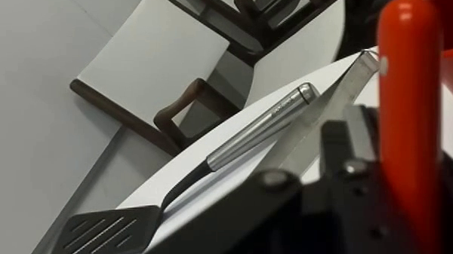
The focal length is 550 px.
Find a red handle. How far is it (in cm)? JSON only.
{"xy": [408, 29], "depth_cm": 11.3}
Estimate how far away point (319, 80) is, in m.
0.530
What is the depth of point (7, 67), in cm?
150.7
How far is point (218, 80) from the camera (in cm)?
204.1
